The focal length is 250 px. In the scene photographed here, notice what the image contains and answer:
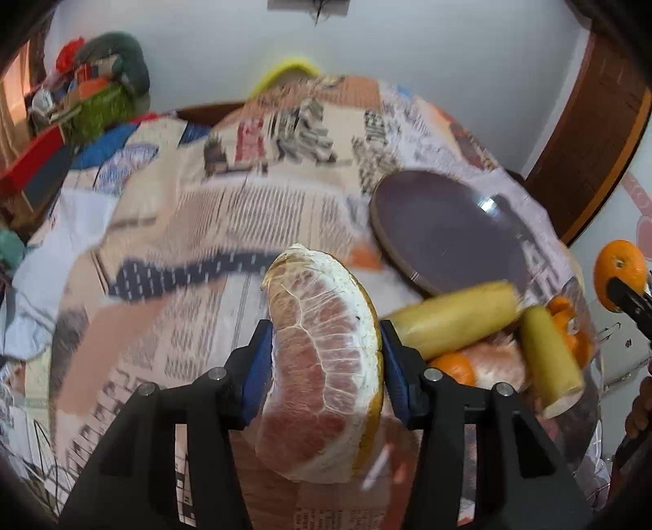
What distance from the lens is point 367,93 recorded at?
49.0 centimetres

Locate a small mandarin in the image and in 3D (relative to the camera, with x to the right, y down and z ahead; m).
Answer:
(454,367), at (0.077, 0.063, 0.127)

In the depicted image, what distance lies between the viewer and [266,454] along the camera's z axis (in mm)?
90

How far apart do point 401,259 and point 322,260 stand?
0.304 feet

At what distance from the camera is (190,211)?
22.3cm

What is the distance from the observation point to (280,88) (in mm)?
541

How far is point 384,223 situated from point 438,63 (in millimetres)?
1581

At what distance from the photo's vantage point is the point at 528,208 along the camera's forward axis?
0.339m

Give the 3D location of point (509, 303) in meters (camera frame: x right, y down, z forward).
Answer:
(0.129, 0.028, 0.141)

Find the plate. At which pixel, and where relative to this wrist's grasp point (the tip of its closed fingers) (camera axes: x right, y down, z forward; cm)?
[448, 228], offset (13.3, -7.2, 11.9)

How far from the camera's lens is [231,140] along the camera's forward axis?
0.939 feet

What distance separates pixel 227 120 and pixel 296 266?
0.558m

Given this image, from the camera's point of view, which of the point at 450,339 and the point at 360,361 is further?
the point at 450,339

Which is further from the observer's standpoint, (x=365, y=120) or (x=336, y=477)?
(x=365, y=120)

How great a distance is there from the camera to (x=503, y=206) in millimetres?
307

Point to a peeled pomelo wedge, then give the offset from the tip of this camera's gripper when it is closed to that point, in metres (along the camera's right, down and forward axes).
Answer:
(322, 367), offset (-0.001, 0.007, -0.036)

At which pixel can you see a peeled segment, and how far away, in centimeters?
(497, 367), 14.0 centimeters

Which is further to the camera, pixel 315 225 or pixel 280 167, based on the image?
pixel 280 167

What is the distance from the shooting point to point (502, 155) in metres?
1.640

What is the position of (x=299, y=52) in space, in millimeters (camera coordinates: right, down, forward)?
(-146, -1134, 990)

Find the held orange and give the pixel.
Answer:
(620, 273)

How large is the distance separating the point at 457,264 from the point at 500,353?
9.7 centimetres
